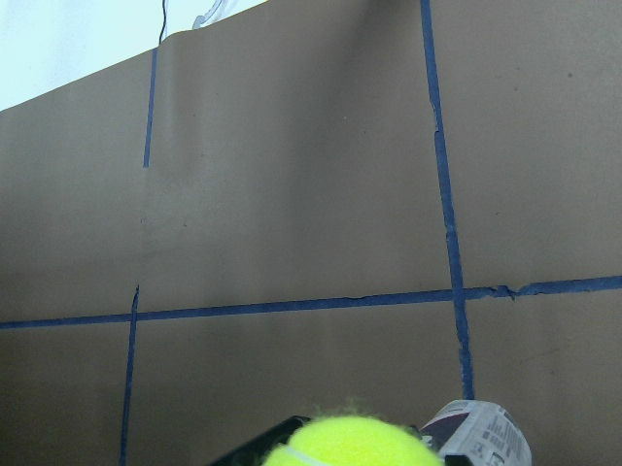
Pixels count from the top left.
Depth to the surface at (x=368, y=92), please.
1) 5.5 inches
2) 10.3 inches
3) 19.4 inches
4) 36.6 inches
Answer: 3
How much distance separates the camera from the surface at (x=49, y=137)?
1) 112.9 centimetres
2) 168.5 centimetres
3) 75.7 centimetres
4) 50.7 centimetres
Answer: 3
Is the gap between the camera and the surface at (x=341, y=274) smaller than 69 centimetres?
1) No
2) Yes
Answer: 2
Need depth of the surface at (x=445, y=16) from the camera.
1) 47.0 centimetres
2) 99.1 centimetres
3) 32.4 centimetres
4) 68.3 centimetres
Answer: 1
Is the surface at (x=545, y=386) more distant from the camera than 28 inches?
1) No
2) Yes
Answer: 1
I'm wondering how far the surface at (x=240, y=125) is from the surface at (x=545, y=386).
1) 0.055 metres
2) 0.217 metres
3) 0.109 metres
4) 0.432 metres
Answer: 4
